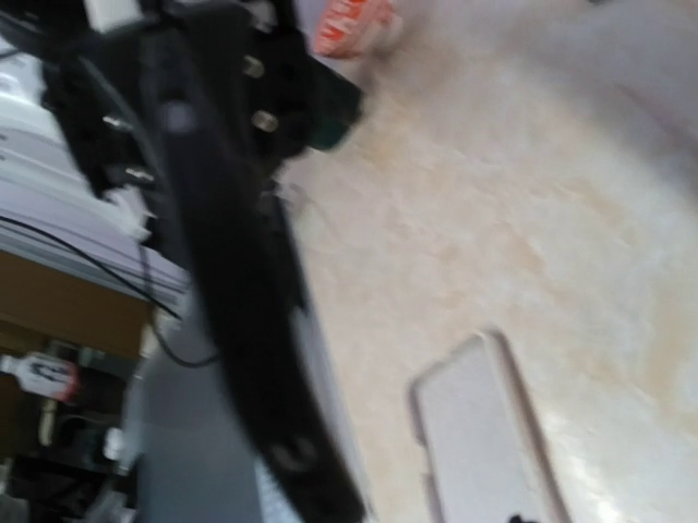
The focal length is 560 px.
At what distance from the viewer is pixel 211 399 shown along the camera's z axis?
0.638 metres

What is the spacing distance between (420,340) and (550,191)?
13.1 cm

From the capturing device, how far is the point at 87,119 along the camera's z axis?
190 millimetres

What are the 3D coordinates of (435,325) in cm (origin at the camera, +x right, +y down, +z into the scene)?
(6.1, 4.2, 36.7)

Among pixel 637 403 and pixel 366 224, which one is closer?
pixel 637 403

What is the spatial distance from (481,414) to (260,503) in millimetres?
254

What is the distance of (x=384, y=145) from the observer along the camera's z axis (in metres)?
0.508

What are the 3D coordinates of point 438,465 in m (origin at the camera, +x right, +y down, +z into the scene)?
(0.057, 0.122, 0.320)

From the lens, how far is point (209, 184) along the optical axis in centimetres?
6.9

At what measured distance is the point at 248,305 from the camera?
0.064 metres

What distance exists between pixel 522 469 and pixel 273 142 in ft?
0.673

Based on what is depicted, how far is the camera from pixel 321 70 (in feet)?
1.820

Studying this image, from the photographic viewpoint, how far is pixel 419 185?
17.28 inches

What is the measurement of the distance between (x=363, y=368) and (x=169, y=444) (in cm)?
41.6

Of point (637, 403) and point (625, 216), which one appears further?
point (625, 216)

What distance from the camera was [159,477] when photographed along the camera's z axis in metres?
0.697

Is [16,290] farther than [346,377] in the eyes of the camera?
Yes

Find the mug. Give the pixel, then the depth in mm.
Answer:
(333,109), 562 mm
